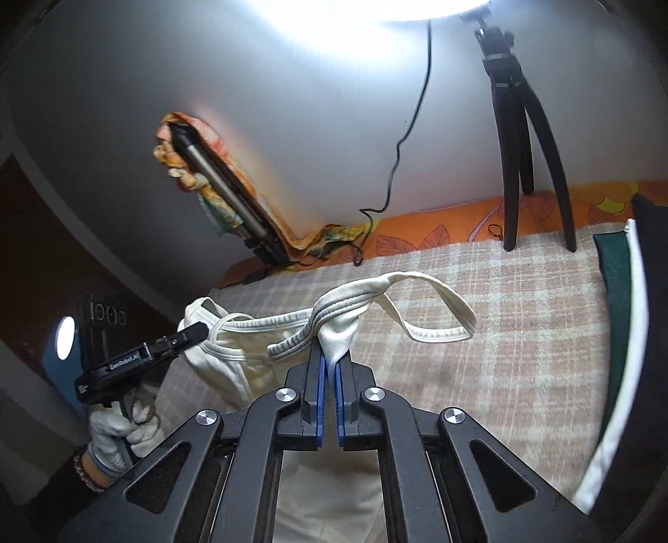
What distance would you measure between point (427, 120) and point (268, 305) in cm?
35.1

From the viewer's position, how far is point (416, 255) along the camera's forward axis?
290mm

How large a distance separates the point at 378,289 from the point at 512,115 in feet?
0.619

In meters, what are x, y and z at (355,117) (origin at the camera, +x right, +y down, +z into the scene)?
(0.025, -0.185, 0.246)

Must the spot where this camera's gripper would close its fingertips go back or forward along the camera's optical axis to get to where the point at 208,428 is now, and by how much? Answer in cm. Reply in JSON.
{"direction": "back", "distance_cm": 7.1}

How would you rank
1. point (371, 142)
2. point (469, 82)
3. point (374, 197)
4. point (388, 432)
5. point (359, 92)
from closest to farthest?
1. point (388, 432)
2. point (469, 82)
3. point (359, 92)
4. point (371, 142)
5. point (374, 197)

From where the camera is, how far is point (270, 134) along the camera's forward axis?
0.294 m

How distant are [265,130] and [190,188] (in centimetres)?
13.9

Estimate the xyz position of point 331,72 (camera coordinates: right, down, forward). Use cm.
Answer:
(-0.1, -21.8, 20.1)

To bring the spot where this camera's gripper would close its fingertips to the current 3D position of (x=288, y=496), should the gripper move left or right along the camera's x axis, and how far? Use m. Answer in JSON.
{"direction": "left", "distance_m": 0.051}

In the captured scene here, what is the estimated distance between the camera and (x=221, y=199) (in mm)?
352

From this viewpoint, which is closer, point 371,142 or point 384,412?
point 384,412

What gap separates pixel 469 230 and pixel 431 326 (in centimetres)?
12.5

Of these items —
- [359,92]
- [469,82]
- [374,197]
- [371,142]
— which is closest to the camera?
[469,82]

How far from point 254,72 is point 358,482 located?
17.67 inches

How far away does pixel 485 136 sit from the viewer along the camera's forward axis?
0.678 ft

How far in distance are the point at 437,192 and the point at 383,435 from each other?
310 millimetres

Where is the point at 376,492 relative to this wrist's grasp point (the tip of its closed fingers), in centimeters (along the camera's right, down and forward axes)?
(3.9, 15.8, 4.0)

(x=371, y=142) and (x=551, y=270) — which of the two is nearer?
(x=551, y=270)

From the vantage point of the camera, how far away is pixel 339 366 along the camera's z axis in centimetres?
9.9

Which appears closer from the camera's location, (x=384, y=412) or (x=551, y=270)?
(x=384, y=412)

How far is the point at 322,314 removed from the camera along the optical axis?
0.396 ft

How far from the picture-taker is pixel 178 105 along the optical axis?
256 mm

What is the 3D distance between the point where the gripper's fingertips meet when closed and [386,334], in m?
0.142

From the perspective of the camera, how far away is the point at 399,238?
1.076 feet

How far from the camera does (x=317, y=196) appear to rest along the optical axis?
0.377 metres

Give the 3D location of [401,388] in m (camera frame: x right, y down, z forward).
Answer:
(0.064, 0.101, 0.217)
